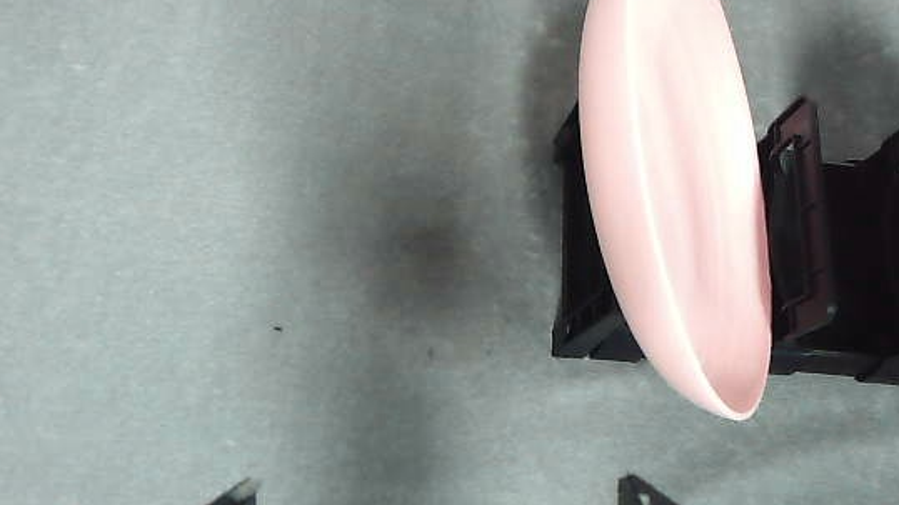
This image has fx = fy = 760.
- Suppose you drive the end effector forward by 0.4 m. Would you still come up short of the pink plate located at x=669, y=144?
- no
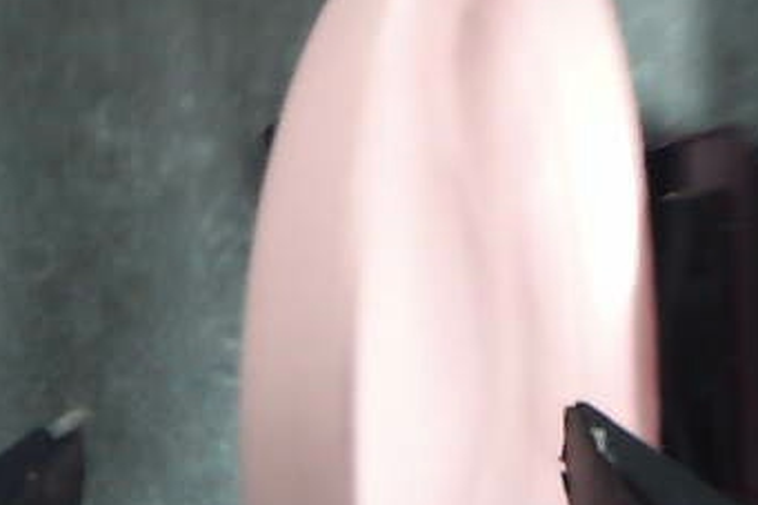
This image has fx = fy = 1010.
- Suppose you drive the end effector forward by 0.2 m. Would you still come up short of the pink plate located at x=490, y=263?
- no
